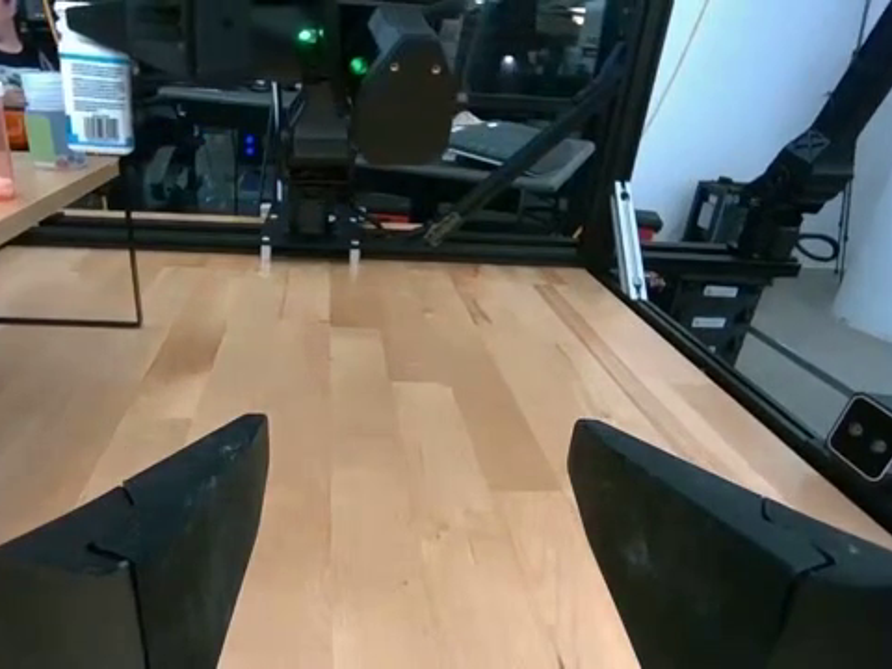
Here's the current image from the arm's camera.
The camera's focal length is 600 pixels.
### Please state the horizontal and vertical adjustment that aligns the gripper's axis with the white bottle. (Unit: inches) Use signs: + is right and down.
[-6.8, -3.4]

### How much more must the gripper move forward for its fingers to be level with the white bottle in inches?
11.5

